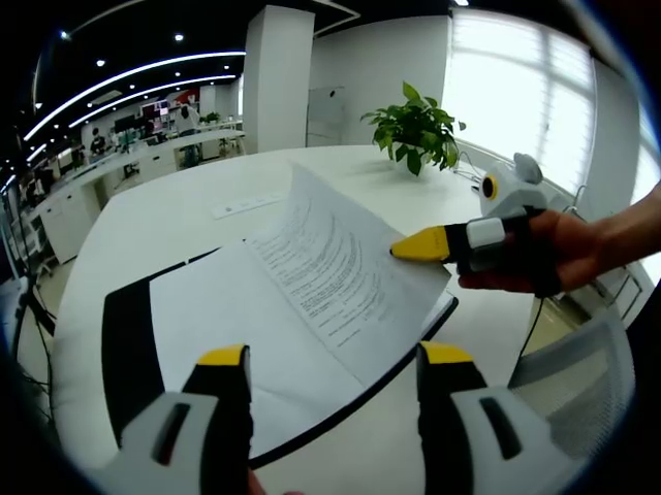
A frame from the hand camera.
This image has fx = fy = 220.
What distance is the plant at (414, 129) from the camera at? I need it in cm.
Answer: 68.5 cm or so.
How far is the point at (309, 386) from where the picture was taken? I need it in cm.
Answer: 17.4 cm.
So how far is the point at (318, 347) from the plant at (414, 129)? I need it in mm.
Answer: My estimate is 788 mm.
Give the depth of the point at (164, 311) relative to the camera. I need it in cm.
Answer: 22.0 cm from the camera.
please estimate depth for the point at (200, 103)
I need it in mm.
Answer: The camera is 4988 mm from the point at (200, 103).
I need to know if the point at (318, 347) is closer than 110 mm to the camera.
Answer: no
